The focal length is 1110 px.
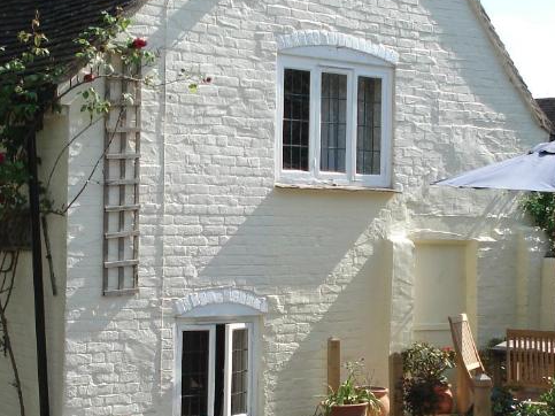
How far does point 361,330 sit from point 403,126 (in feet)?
8.24

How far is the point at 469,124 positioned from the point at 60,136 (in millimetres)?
5550

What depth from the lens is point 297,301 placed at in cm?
1260

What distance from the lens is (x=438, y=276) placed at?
1401 centimetres

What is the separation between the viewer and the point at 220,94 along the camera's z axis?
472 inches

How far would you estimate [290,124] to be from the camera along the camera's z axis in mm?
12697

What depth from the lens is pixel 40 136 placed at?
11.3 meters

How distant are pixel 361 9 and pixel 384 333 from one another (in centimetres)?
383

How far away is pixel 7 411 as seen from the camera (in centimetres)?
1169

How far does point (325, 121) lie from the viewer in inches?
513

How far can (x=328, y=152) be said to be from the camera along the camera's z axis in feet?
42.9

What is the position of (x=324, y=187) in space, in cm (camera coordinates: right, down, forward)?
(54, -23, 1270)

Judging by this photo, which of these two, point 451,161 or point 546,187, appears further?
point 451,161

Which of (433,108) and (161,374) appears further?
(433,108)

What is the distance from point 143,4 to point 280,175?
2489mm

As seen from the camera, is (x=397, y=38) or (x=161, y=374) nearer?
(x=161, y=374)

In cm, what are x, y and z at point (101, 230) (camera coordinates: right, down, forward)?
(-175, 22, 1107)

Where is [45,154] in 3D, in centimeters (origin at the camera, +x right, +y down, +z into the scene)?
(-233, -53, 1119)

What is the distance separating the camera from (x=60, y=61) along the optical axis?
1096cm

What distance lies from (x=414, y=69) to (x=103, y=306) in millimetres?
5030

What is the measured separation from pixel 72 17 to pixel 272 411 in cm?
482
